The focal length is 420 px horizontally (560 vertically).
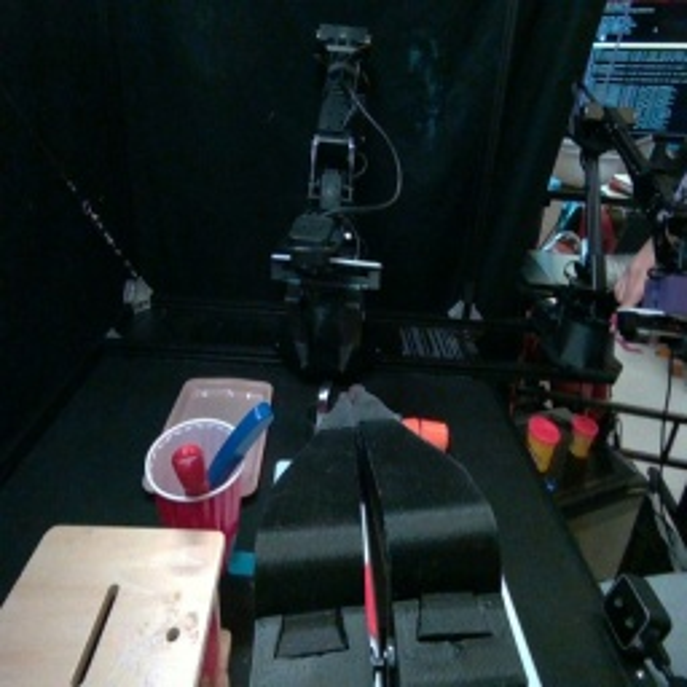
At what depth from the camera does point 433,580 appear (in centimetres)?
6.5
